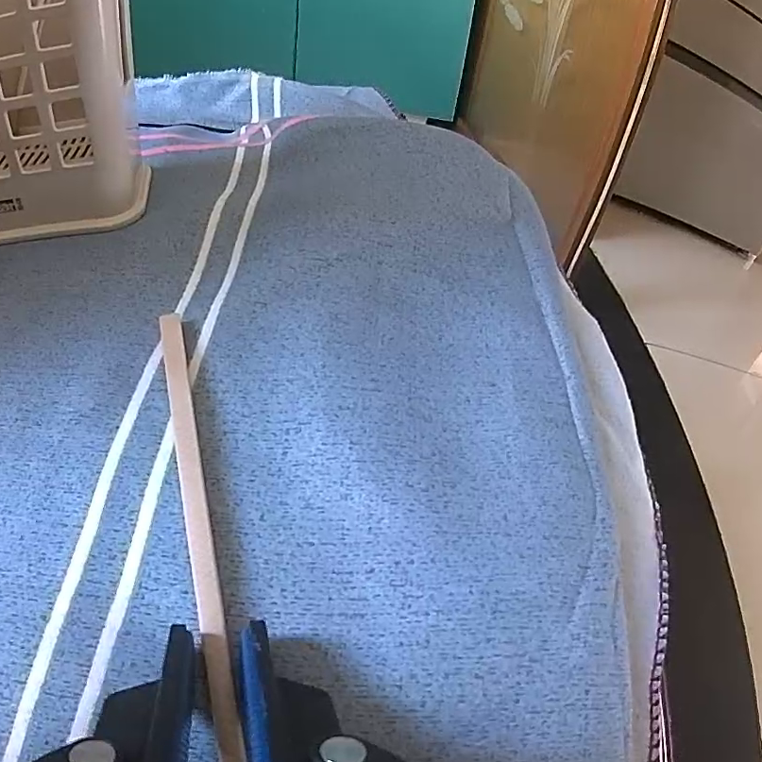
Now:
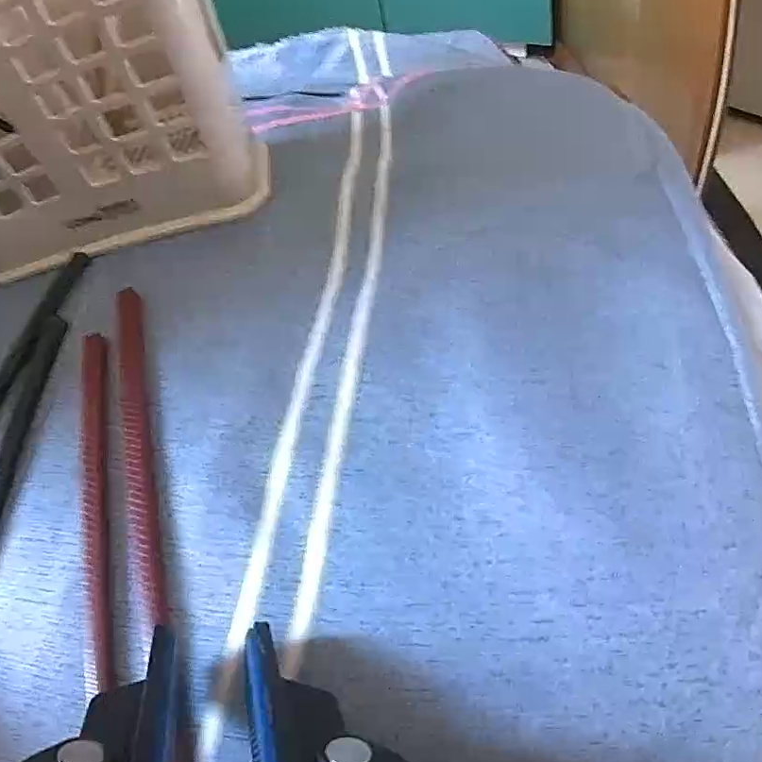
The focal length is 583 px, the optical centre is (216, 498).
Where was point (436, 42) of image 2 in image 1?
[332, 92]
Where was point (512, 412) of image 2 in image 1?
[342, 414]
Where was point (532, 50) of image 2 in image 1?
[432, 122]
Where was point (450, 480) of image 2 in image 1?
[278, 469]
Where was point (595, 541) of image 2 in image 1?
[416, 530]
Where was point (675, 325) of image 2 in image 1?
[511, 352]
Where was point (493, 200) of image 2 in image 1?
[352, 233]
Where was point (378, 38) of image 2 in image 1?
[277, 83]
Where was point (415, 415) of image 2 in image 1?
[250, 411]
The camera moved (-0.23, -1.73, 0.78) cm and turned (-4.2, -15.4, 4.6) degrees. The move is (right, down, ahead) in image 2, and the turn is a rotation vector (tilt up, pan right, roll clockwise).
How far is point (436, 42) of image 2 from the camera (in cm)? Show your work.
Match in image 1: (332, 92)
Lens distortion: too large to triangulate
Depth ≈ 20.8 cm
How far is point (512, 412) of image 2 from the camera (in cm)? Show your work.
Match in image 1: (342, 414)
Lens distortion: too large to triangulate
Depth ≈ 13.7 cm
